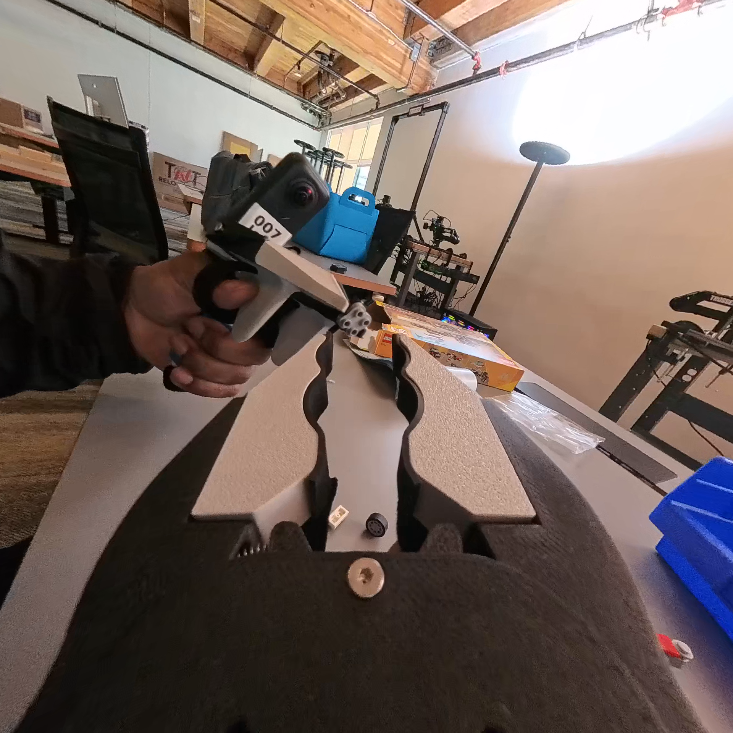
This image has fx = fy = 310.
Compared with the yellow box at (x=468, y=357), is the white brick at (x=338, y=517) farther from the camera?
no

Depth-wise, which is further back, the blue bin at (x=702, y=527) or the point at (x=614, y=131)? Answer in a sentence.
For the blue bin at (x=702, y=527) versus the point at (x=614, y=131), the deeper object is the point at (x=614, y=131).

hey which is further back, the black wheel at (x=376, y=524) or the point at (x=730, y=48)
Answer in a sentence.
As for the black wheel at (x=376, y=524) and the point at (x=730, y=48), the farther away is the point at (x=730, y=48).

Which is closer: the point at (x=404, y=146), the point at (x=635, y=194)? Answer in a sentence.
Measured from the camera, the closer of the point at (x=404, y=146) and the point at (x=635, y=194) is the point at (x=635, y=194).

